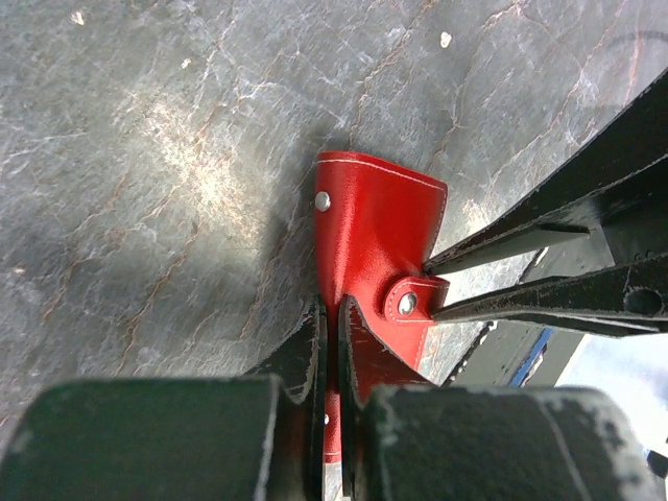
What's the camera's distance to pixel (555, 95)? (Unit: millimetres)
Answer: 237 millimetres or so.
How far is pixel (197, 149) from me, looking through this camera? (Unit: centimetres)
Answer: 12.2 centimetres or so.
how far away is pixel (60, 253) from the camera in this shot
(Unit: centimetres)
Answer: It's 10.6 centimetres away.
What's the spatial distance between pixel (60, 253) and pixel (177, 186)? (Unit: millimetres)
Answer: Roughly 35 millimetres.
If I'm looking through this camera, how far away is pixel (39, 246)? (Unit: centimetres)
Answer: Its depth is about 10.3 centimetres.
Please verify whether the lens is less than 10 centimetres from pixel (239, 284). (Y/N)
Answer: N.
